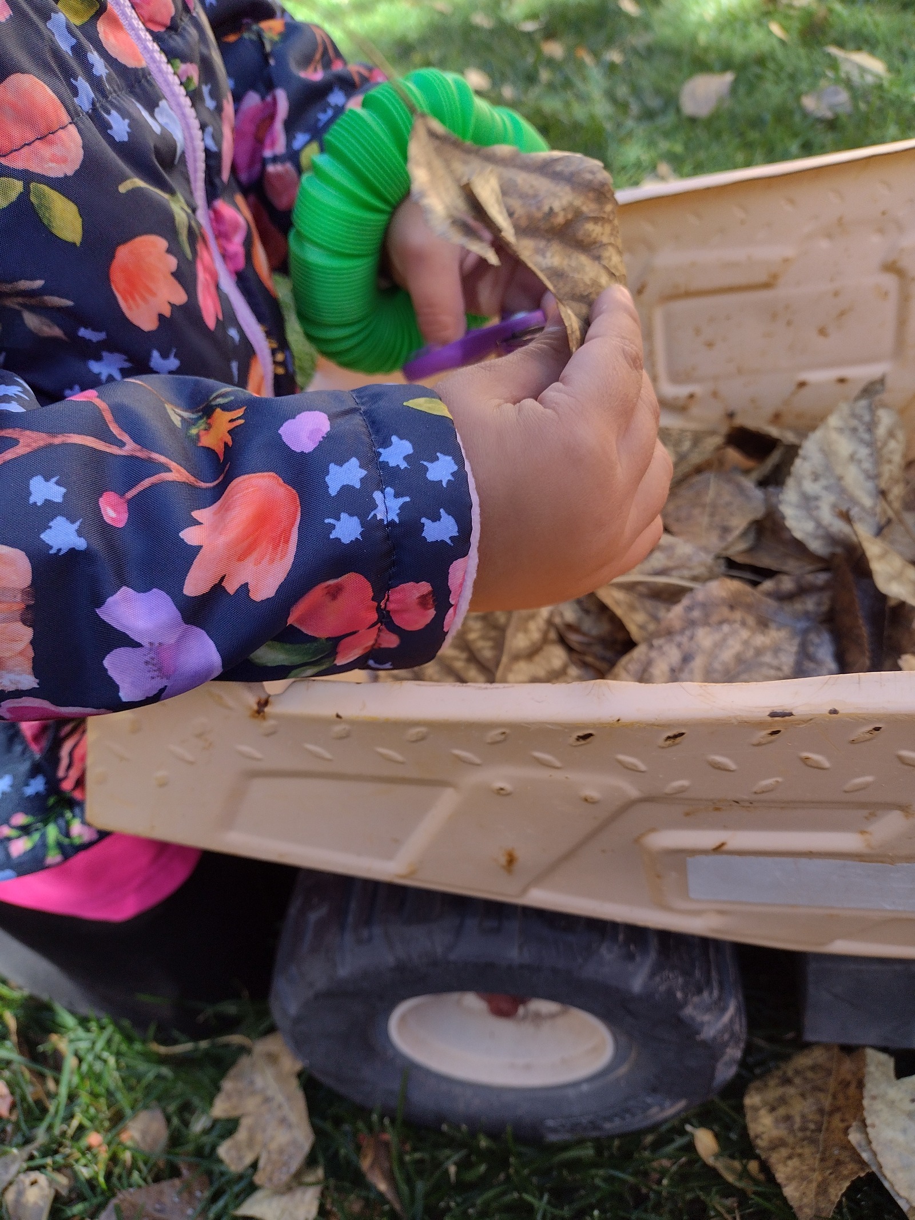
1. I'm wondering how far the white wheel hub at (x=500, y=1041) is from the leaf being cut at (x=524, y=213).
24.4 centimetres
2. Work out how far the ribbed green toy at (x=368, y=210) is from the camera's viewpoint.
34.2 centimetres
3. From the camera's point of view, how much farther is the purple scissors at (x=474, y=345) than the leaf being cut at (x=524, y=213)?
4.7 centimetres
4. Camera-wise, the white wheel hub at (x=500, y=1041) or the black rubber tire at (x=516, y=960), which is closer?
The black rubber tire
